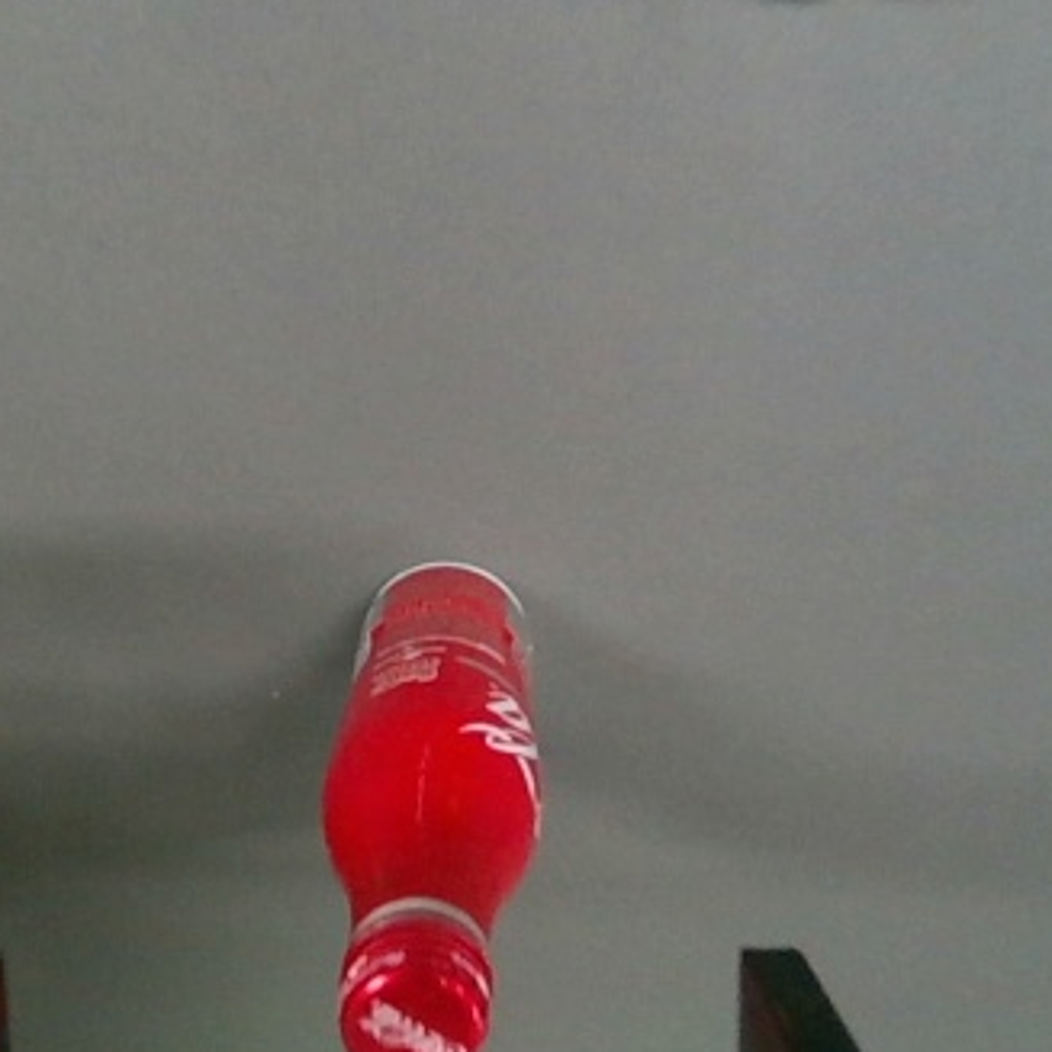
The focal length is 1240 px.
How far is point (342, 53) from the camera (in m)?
0.337
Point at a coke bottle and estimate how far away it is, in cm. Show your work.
Position in the image: (435, 818)
Edge pixels: (323, 826), (538, 826)
Size in pixels = 538 - 323 = 215 px
True size ≈ 4.4 cm
Distance from the camera = focal length × true size / size in pixels = 1240 × 4.4 / 215 = 25.4 cm
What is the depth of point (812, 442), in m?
0.371
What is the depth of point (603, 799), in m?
0.409
